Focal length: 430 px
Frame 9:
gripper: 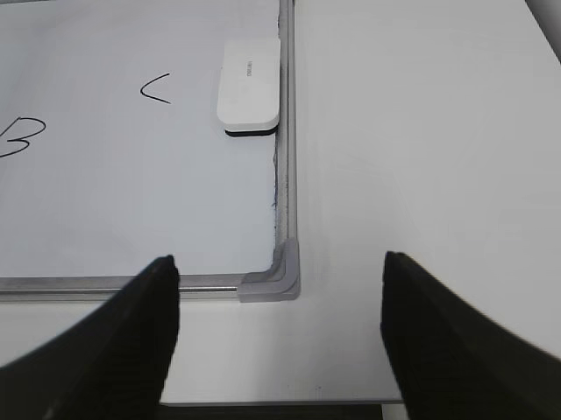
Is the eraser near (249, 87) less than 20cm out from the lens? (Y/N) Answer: N
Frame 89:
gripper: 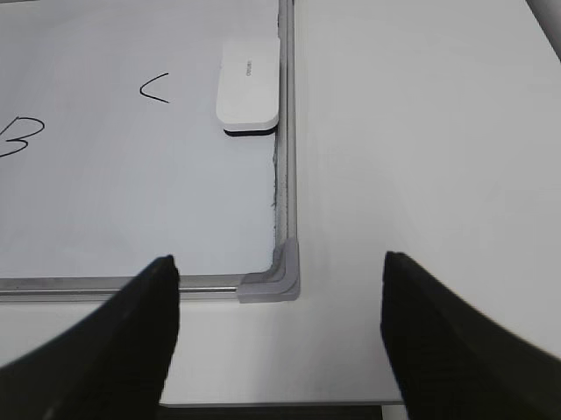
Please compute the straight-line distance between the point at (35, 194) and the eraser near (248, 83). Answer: Around 21.6cm
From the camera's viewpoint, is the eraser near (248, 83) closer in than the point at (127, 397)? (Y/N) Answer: N
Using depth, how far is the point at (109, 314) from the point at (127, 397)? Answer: Around 1.6cm
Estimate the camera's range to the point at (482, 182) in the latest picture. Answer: Around 35.4cm
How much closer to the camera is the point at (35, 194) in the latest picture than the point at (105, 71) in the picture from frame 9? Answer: 9.7cm
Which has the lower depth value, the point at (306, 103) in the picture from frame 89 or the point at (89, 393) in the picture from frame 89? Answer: The point at (89, 393) in the picture from frame 89
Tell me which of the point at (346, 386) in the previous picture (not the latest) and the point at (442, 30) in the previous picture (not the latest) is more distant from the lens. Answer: The point at (442, 30) in the previous picture (not the latest)
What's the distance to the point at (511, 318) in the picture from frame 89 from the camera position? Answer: Around 28.7cm
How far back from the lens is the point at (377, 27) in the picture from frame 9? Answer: Around 48.9cm
